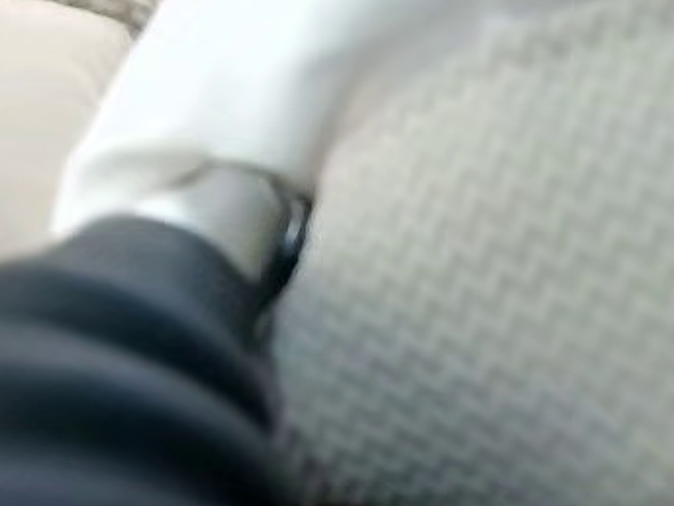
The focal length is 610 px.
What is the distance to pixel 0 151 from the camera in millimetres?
743

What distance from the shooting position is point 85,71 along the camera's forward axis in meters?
0.901

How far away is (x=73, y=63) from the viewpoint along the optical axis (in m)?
0.905

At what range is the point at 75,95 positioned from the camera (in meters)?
0.858

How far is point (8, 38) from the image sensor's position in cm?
92.6

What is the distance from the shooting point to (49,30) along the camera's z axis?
963mm
